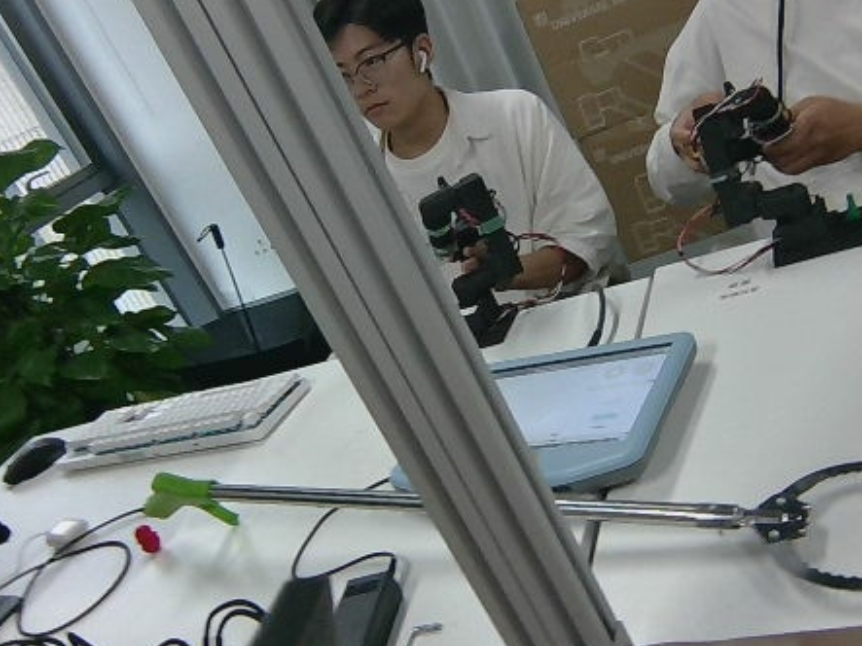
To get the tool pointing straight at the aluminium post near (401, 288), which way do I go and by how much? Left: 3.0 inches / up: 0.7 inches
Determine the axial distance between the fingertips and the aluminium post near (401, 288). 10.6 inches
